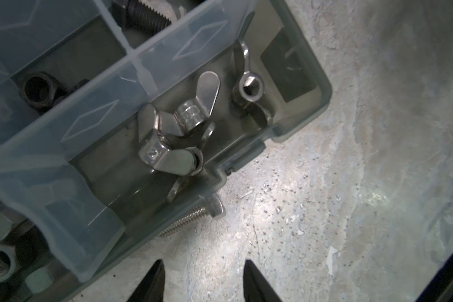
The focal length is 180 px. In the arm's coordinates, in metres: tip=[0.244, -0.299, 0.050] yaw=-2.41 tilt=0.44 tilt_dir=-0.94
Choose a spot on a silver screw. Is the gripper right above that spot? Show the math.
Silver screw: at (213, 208)
Where the gripper would land: (199, 234)
Offset right in the picture ≈ 0.009 m
Offset up in the picture ≈ 0.025 m
Picture right, in the arm's axes = (cos(yaw), sin(yaw)) = (cos(-2.41), sin(-2.41)) = (-0.744, -0.668)
Picture up, in the arm's axes = (-sin(yaw), cos(yaw)) = (0.668, -0.744)
Move = offset right × picture right + offset up × picture up = 0.009 × (-0.744, -0.668) + 0.025 × (0.668, -0.744) = (0.010, -0.025) m
Goal = tip + move = (0.244, -0.299) + (0.010, -0.025) = (0.254, -0.324) m
Distance to move = √(0.010² + (-0.025)²) = 0.027 m
Lined up (within 0.02 m)? 0.027 ≥ 0.02, so no
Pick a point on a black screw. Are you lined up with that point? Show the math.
Black screw: at (131, 14)
Where the gripper would land: (199, 234)
Offset right in the picture ≈ -0.041 m
Offset up in the picture ≈ 0.136 m
Picture right, in the arm's axes = (cos(yaw), sin(yaw)) = (cos(-2.41), sin(-2.41)) = (-0.744, -0.668)
Picture up, in the arm's axes = (-sin(yaw), cos(yaw)) = (0.668, -0.744)
Move = offset right × picture right + offset up × picture up = -0.041 × (-0.744, -0.668) + 0.136 × (0.668, -0.744) = (0.121, -0.074) m
Goal = tip + move = (0.244, -0.299) + (0.121, -0.074) = (0.365, -0.373) m
Distance to move = √(0.121² + (-0.074)²) = 0.142 m
Lined up (within 0.02 m)? 0.142 ≥ 0.02, so no
